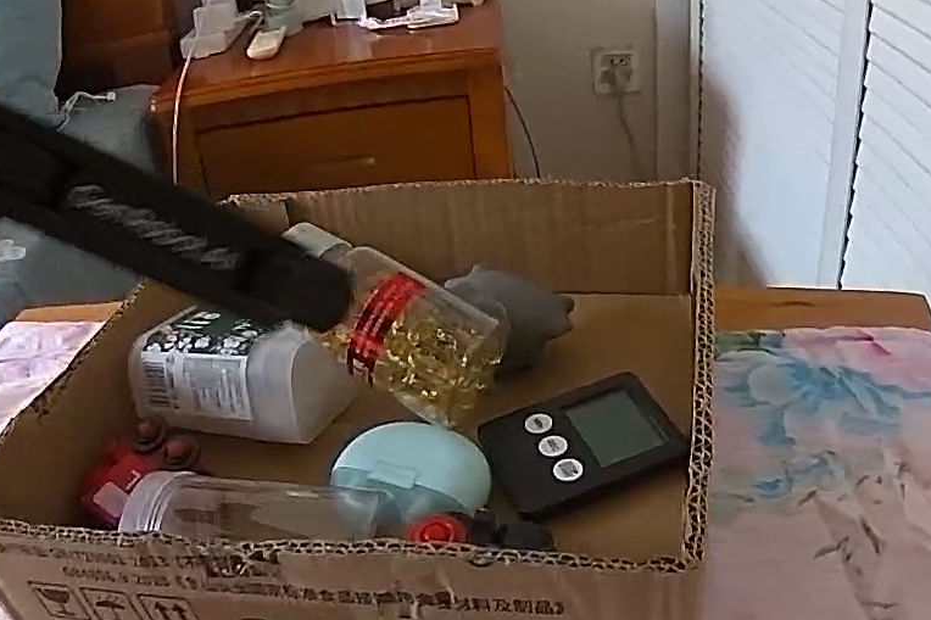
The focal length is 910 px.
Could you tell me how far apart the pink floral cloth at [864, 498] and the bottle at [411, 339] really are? 18.3 centimeters.
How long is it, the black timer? 6.9 centimeters.
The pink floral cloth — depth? 34.4 centimeters.
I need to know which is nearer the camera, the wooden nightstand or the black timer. The black timer.
